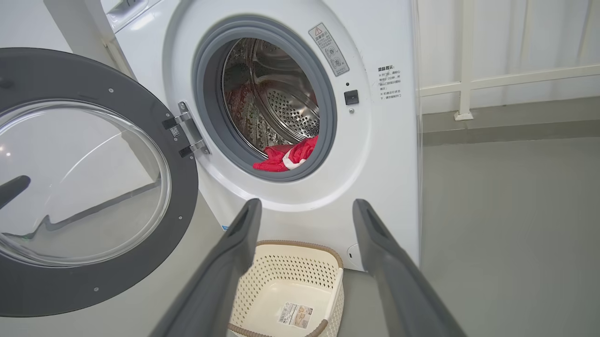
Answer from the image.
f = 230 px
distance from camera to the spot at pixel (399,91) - 0.304 m
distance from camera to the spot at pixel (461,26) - 0.743 m
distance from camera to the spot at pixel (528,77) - 0.744 m
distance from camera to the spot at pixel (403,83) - 0.297 m
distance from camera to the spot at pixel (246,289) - 0.558 m
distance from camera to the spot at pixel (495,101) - 0.856 m
